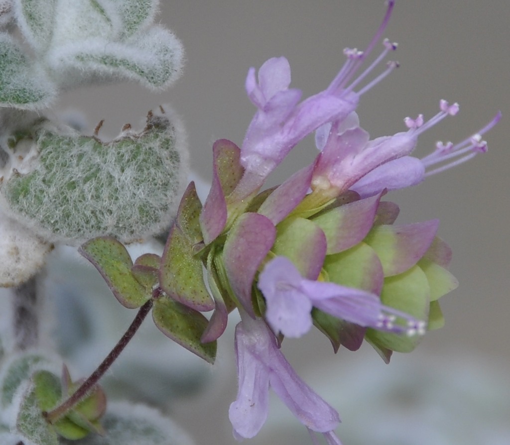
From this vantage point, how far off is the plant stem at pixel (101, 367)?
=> 8.4 cm.
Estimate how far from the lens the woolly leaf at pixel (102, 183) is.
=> 8.8 cm.
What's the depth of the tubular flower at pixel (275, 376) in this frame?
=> 8.1 cm.
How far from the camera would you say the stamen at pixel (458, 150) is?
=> 9.0 cm.
